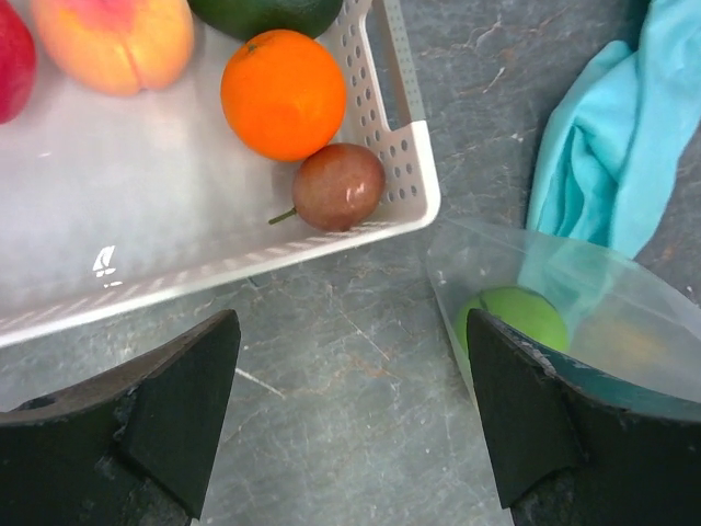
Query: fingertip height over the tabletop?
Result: ~18.1 centimeters.
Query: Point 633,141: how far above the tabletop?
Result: ~4.4 centimeters.
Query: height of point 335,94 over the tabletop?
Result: ~6.9 centimeters.
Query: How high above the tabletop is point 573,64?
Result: ~0.0 centimeters.
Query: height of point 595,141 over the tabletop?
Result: ~3.1 centimeters.
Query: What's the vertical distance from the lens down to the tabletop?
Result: ~32.1 centimeters.
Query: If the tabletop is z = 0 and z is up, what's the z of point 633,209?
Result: ~2.8 centimeters.
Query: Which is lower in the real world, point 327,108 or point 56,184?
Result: Point 56,184.
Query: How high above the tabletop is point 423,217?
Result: ~8.3 centimeters.
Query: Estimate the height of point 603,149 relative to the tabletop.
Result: ~3.1 centimeters.
